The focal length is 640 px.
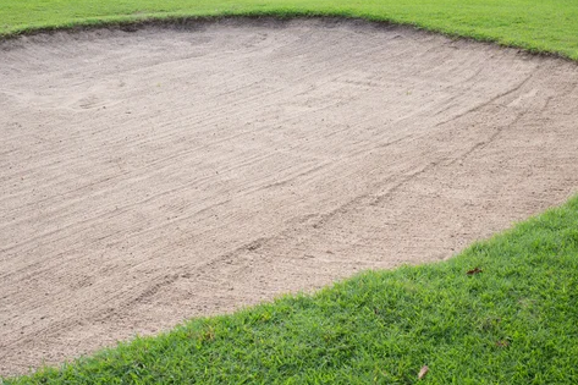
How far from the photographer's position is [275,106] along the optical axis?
8716 mm

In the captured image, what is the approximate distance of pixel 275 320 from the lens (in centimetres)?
420

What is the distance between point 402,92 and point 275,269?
15.6ft

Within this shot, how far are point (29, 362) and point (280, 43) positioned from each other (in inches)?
322

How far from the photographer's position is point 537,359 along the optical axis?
3.74 meters

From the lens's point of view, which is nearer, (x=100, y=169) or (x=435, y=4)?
(x=100, y=169)

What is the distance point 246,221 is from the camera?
19.4ft

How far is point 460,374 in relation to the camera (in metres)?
3.66

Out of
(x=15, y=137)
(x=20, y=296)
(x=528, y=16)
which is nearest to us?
(x=20, y=296)

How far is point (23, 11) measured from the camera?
1235 centimetres

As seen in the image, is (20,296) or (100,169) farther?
(100,169)

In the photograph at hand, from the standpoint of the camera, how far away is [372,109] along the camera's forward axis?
28.0 feet

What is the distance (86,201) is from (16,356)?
7.53ft

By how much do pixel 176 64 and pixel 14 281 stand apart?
604 cm

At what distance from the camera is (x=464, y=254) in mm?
4917

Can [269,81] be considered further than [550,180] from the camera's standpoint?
Yes

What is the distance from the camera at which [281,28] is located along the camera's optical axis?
1196cm

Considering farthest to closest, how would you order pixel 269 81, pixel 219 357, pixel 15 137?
pixel 269 81 > pixel 15 137 > pixel 219 357

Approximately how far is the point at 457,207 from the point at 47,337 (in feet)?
12.3

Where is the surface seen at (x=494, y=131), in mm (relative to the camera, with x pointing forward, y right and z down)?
(7729, 2500, -744)

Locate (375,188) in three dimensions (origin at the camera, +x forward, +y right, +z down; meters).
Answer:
(6.48, 0.88, -0.04)

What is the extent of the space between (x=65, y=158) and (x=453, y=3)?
9.04 meters

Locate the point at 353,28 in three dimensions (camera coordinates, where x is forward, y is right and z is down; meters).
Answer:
(11.66, 1.19, -3.01)
